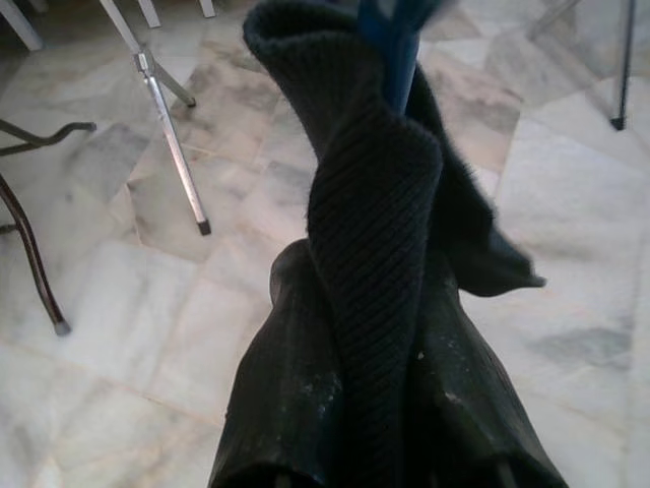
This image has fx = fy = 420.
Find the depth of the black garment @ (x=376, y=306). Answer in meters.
around 0.059 meters
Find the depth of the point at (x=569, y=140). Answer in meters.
around 1.010 meters
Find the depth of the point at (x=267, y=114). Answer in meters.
around 1.107 meters
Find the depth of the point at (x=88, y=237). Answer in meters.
around 0.921 meters
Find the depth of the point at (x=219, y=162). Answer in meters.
around 1.022 meters
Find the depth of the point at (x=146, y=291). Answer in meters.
around 0.850 meters
